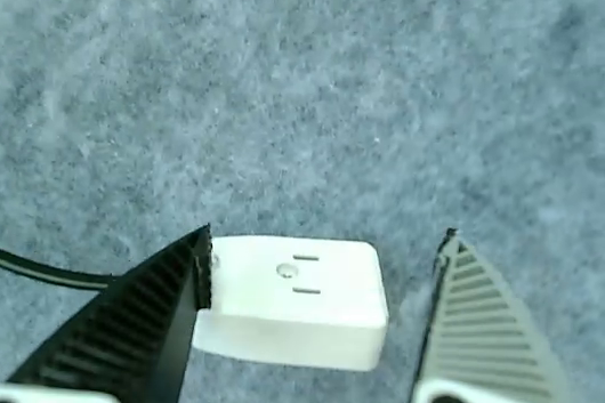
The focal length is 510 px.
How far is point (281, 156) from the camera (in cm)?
14.1
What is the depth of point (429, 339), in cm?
9.0
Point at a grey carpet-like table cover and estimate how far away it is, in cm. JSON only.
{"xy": [217, 33], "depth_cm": 13.0}
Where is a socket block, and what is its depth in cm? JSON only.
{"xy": [290, 301], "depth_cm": 12.7}
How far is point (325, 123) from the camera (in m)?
0.137
